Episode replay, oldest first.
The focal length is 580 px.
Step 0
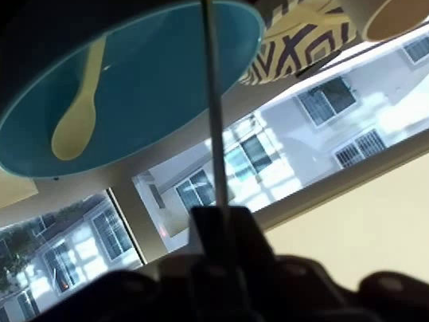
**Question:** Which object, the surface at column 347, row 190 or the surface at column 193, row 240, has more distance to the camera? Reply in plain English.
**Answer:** The surface at column 347, row 190.

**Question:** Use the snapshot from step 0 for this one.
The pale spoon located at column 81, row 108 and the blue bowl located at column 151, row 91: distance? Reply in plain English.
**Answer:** That's roughly 2.5 in.

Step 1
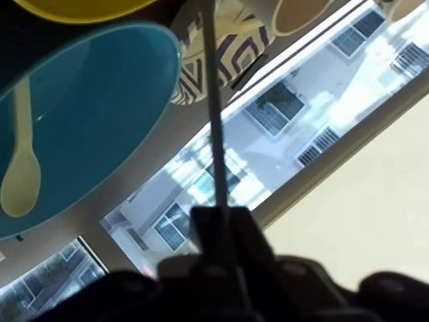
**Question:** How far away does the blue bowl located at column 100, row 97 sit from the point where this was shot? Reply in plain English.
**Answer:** Approximately 15.9 in.

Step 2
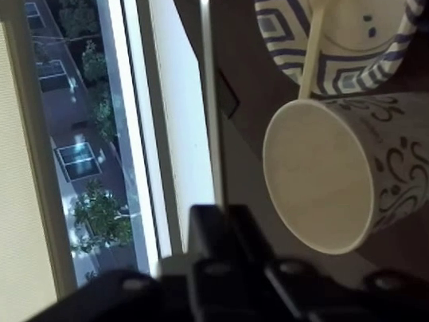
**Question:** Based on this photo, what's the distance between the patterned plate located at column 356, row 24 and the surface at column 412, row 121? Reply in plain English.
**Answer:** Around 5.0 in, point to point.

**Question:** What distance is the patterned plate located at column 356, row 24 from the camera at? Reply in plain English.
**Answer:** I'd estimate 17.2 in.

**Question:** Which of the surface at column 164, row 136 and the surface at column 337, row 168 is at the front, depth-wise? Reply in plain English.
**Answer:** The surface at column 337, row 168, it seems.

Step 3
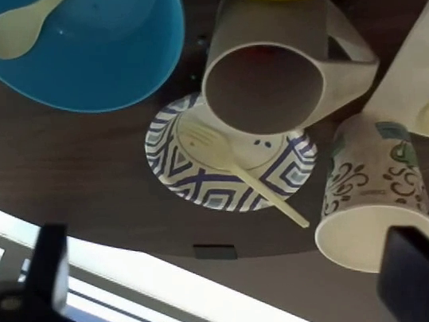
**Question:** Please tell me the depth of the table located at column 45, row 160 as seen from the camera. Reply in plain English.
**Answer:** Close to 24.3 in.

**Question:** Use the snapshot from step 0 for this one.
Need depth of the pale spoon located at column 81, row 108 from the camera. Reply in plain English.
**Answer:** Maybe 14.7 in.

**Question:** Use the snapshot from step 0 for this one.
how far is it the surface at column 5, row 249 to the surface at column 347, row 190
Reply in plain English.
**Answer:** Approximately 26.6 in.

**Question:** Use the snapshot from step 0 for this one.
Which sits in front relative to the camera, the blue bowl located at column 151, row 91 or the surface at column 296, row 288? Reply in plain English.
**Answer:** The surface at column 296, row 288, I think.

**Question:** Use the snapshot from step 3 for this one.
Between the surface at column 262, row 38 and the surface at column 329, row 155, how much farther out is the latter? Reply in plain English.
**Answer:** About 7.7 in.

